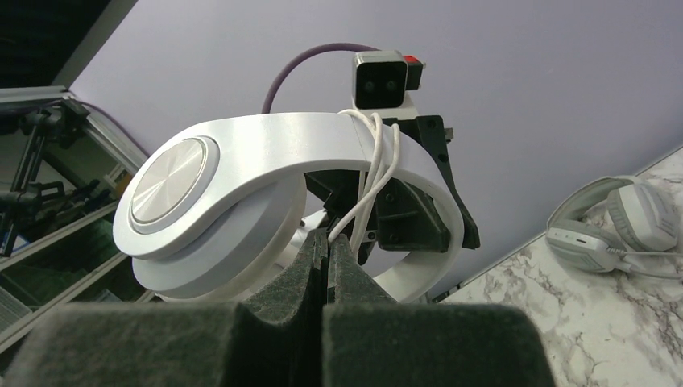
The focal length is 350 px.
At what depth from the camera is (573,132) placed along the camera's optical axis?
2.318ft

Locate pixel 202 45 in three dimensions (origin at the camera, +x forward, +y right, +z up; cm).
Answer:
(71.5, -29.0, 30.9)

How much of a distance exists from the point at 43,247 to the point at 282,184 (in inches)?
97.36

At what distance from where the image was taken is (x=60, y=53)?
2947 mm

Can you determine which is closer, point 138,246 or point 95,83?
point 138,246

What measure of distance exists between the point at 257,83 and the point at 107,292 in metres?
1.99

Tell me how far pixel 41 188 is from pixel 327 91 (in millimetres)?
569

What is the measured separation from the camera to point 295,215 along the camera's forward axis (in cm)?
15.0

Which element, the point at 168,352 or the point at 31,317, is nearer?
the point at 168,352

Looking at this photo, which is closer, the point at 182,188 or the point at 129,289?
the point at 182,188

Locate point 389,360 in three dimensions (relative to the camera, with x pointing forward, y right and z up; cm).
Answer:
(3.0, 0.4, -1.4)

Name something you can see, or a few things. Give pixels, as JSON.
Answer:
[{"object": "thin cable", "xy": [376, 162]}]

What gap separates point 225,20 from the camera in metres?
0.69

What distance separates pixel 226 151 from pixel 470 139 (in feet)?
2.23

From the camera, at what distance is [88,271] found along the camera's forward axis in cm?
208.5

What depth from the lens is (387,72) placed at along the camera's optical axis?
28.0cm

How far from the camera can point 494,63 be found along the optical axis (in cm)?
67.8

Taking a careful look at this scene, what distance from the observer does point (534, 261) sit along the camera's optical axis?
2.265ft
